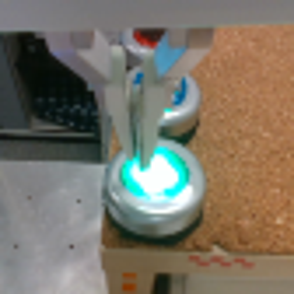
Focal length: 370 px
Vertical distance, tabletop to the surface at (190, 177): 3.6 centimetres.
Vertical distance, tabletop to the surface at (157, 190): 3.7 centimetres.
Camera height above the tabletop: 23.4 centimetres.
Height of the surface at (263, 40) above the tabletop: 0.0 centimetres.
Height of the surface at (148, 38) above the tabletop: 3.9 centimetres.
